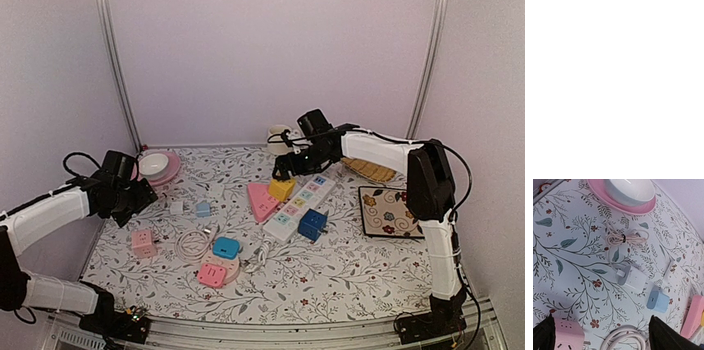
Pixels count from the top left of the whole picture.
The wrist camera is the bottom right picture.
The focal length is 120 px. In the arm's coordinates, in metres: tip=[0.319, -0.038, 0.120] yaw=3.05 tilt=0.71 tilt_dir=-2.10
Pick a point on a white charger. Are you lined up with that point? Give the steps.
White charger: at (633, 279)
Going straight down, the gripper lands at: (579, 304)
Error right in the picture: about 0.090 m
Error up in the picture: about 0.042 m
Picture right, in the arm's axes = (cos(yaw), sin(yaw)) = (cos(3.05), sin(3.05)) = (-0.996, 0.091)
Picture up, in the arm's axes = (-sin(yaw), cos(yaw)) = (-0.091, -0.996)
Move = error right * picture right + error up * picture up = 0.090 * (-0.996, 0.091) + 0.042 * (-0.091, -0.996) = (-0.093, -0.034) m
Target = tip + move = (0.319, -0.038) + (-0.093, -0.034) = (0.226, -0.072) m
Length of the move = sqrt((-0.093)^2 + (-0.034)^2) = 0.099 m
Lined up (within 0.02 m)? 0.099 >= 0.02, so no
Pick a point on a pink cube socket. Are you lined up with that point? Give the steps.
Pink cube socket: at (569, 335)
Going straight down, the gripper lands at: (579, 304)
Error right in the picture: about -0.024 m
Error up in the picture: about -0.033 m
Picture right, in the arm's axes = (cos(yaw), sin(yaw)) = (cos(3.05), sin(3.05)) = (-0.996, 0.091)
Picture up, in the arm's axes = (-sin(yaw), cos(yaw)) = (-0.091, -0.996)
Move = error right * picture right + error up * picture up = -0.024 * (-0.996, 0.091) + (-0.033) * (-0.091, -0.996) = (0.027, 0.031) m
Target = tip + move = (0.319, -0.038) + (0.027, 0.031) = (0.346, -0.007) m
Length of the move = sqrt(0.027^2 + 0.031^2) = 0.041 m
Lined up (within 0.02 m)? 0.041 >= 0.02, so no
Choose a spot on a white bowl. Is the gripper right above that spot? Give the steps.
White bowl: at (629, 189)
Going straight down, the gripper lands at: (579, 304)
Error right in the picture: about 0.099 m
Error up in the picture: about 0.251 m
Picture right, in the arm's axes = (cos(yaw), sin(yaw)) = (cos(3.05), sin(3.05)) = (-0.996, 0.091)
Picture up, in the arm's axes = (-sin(yaw), cos(yaw)) = (-0.091, -0.996)
Move = error right * picture right + error up * picture up = 0.099 * (-0.996, 0.091) + 0.251 * (-0.091, -0.996) = (-0.121, -0.241) m
Target = tip + move = (0.319, -0.038) + (-0.121, -0.241) = (0.198, -0.279) m
Length of the move = sqrt((-0.121)^2 + (-0.241)^2) = 0.270 m
Lined up (within 0.02 m)? 0.270 >= 0.02, so no
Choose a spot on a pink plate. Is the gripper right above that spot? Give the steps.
Pink plate: at (647, 207)
Going straight down, the gripper lands at: (579, 304)
Error right in the picture: about 0.151 m
Error up in the picture: about 0.218 m
Picture right, in the arm's axes = (cos(yaw), sin(yaw)) = (cos(3.05), sin(3.05)) = (-0.996, 0.091)
Picture up, in the arm's axes = (-sin(yaw), cos(yaw)) = (-0.091, -0.996)
Move = error right * picture right + error up * picture up = 0.151 * (-0.996, 0.091) + 0.218 * (-0.091, -0.996) = (-0.170, -0.203) m
Target = tip + move = (0.319, -0.038) + (-0.170, -0.203) = (0.149, -0.241) m
Length of the move = sqrt((-0.170)^2 + (-0.203)^2) = 0.265 m
Lined up (within 0.02 m)? 0.265 >= 0.02, so no
